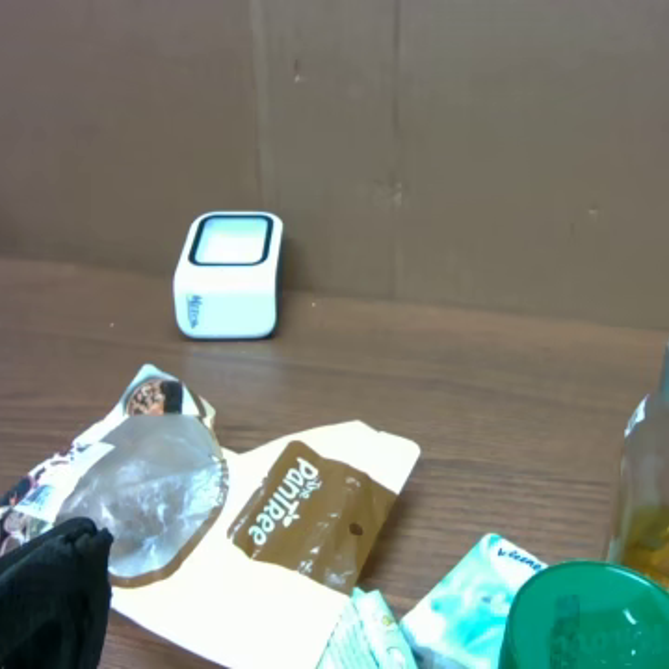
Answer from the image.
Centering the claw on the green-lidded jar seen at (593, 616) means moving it 2 inches right and 4 inches down.
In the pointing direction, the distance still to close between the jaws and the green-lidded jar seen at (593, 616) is 3 inches.
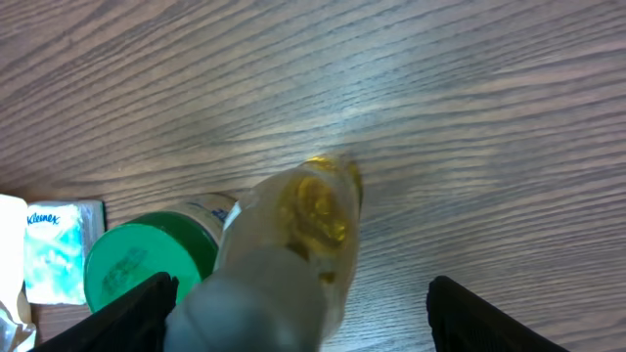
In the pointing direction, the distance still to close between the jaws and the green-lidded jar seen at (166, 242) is 2 inches.
